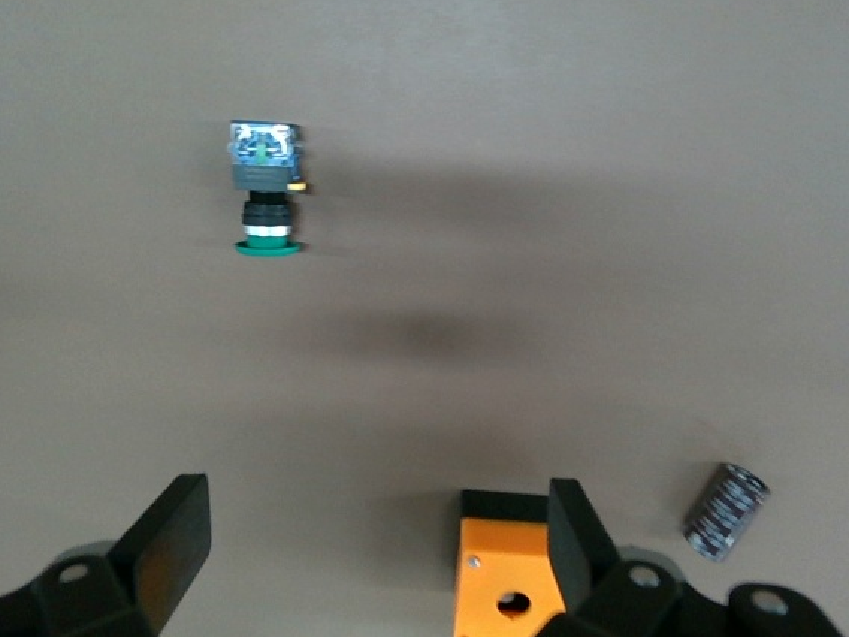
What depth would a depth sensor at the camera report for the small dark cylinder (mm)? 392 mm.
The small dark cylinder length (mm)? 67 mm.
